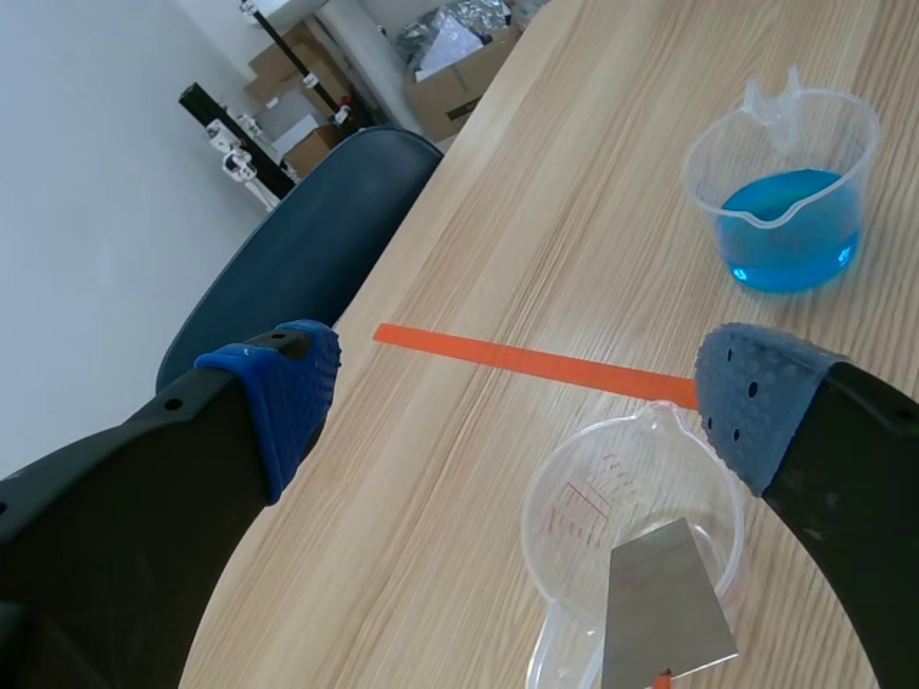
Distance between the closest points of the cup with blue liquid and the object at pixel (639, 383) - 0.065 m
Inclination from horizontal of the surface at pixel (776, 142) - 90 deg
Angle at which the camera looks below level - 42 deg
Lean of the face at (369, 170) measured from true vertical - 36 deg
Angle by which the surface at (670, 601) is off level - 52 deg
